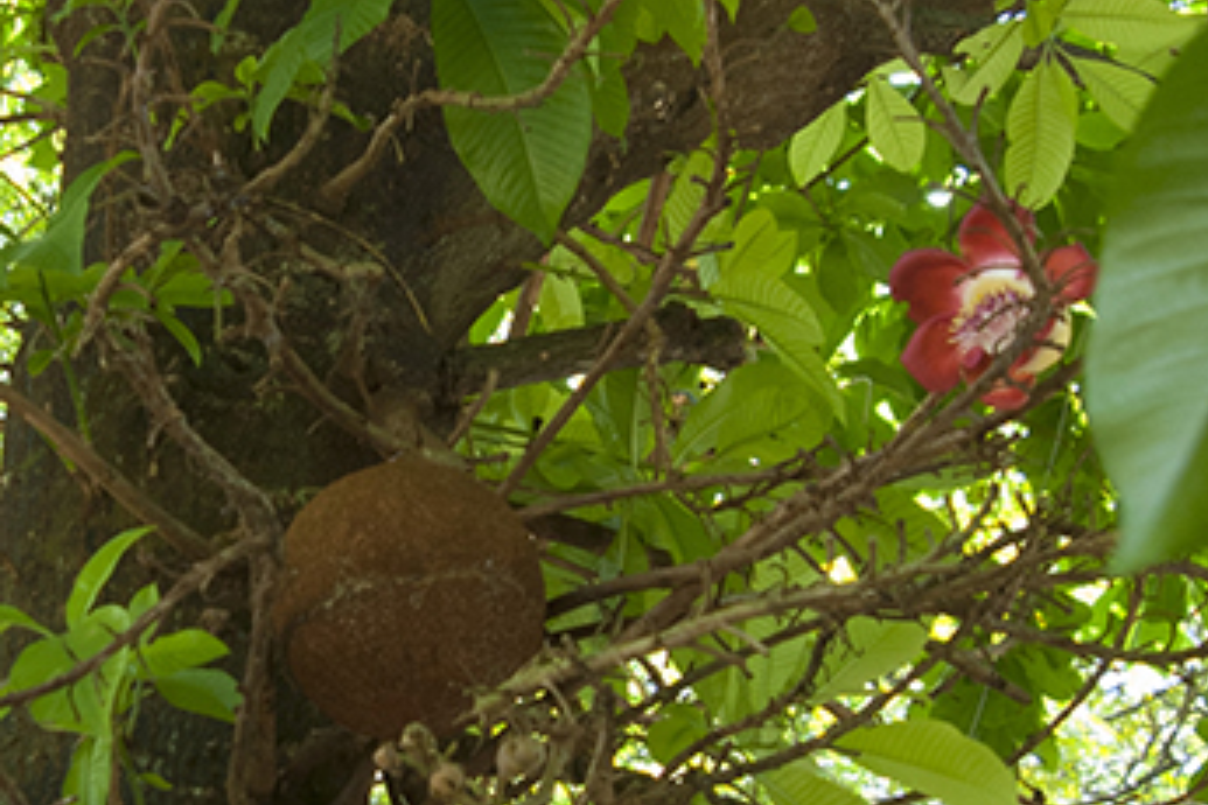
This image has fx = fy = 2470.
Input: Estimate the camera's range to the cannonball fruit seen at (407, 596). Report lengths in m.
Output: About 1.35 metres.
Input: Would you mind estimating how wide the cannonball fruit seen at (407, 596) is, in m?
Output: About 0.15 metres.
Input: Depth-wise, the tree branch seen at (586, 351) or the green leaf seen at (498, 68): which comes first?
Output: The green leaf.
